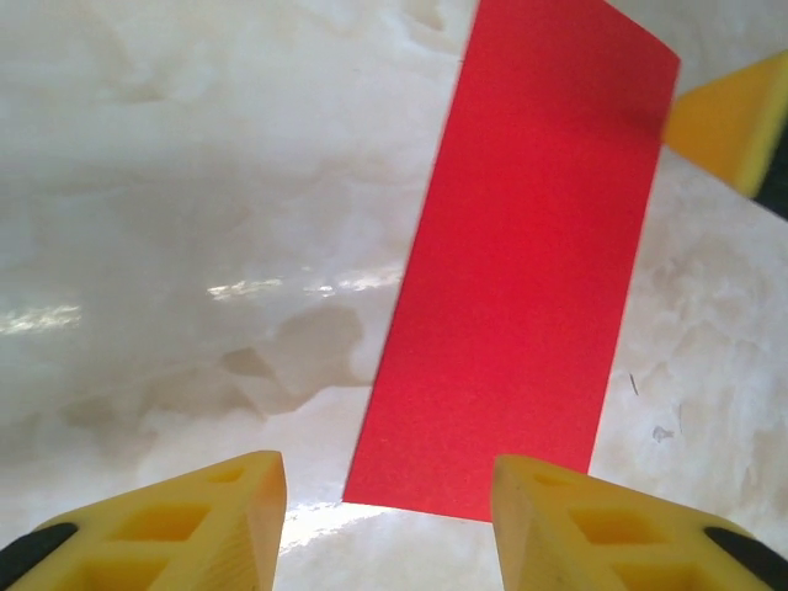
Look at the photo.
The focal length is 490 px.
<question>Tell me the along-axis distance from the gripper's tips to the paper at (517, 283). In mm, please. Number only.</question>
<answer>84</answer>
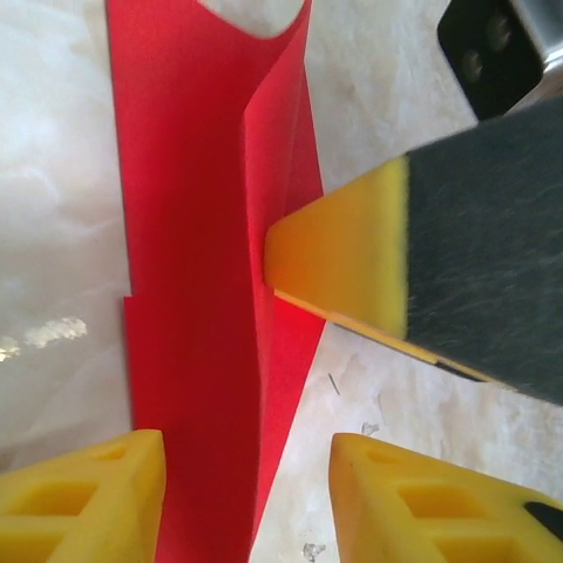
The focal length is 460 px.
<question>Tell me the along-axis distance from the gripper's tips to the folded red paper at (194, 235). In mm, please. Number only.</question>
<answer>41</answer>
